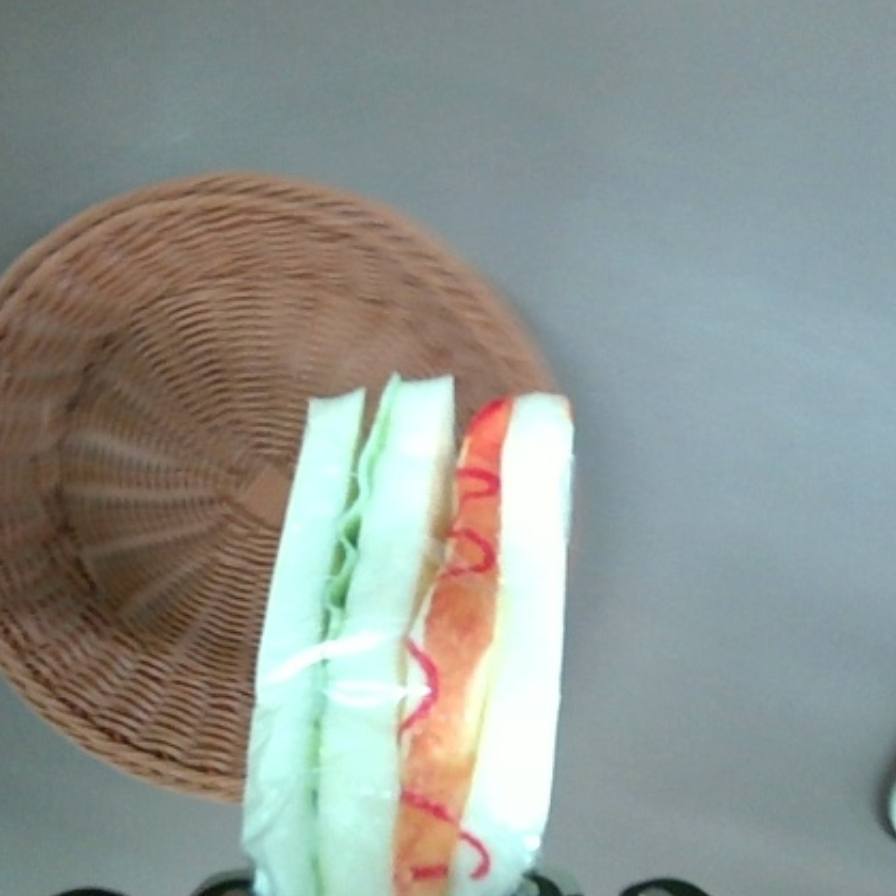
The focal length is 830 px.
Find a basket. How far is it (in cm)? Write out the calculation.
Position in the image: (135, 372)
Opposite edges: (11, 681), (370, 206)
Span in pixels = √((370 - 11)² + (681 - 206)²) = 595 px
Real span ≈ 27.7 cm
Distance = focal length × real span / span in pixels = 830 × 27.7 / 595 = 38.6 cm
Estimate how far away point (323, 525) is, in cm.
12.5
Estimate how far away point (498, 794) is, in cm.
10.8
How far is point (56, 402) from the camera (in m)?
0.40
